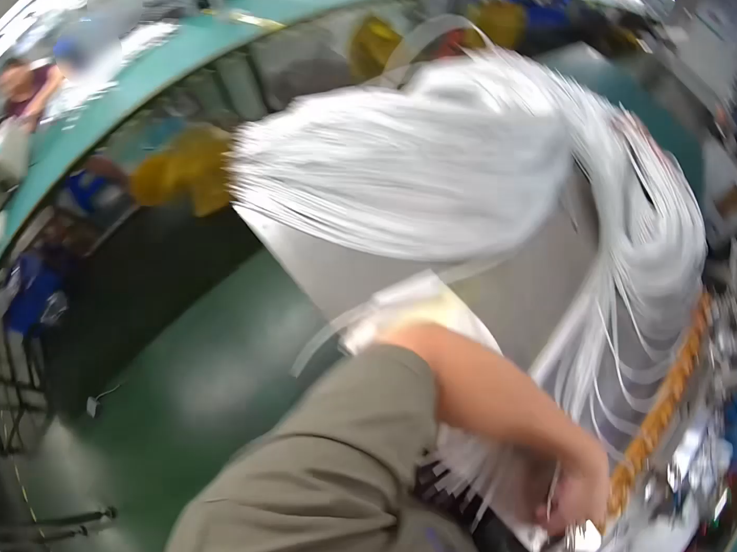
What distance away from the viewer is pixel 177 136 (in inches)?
44.11

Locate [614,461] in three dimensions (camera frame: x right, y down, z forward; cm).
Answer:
(34.3, 24.0, 28.8)

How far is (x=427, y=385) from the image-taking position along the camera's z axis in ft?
0.786

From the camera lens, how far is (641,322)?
363 millimetres

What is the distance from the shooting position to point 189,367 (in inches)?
46.13

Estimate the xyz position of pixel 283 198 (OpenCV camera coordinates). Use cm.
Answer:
(-11.2, -10.4, 40.9)

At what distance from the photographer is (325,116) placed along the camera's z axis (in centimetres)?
37.9

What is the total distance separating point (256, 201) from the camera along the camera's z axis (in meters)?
0.418

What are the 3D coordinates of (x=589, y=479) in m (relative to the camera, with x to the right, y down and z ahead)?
(0.224, 0.193, 0.215)

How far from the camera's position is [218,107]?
175.0 centimetres

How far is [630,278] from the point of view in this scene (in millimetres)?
371

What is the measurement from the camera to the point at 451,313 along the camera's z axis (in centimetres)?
36.2
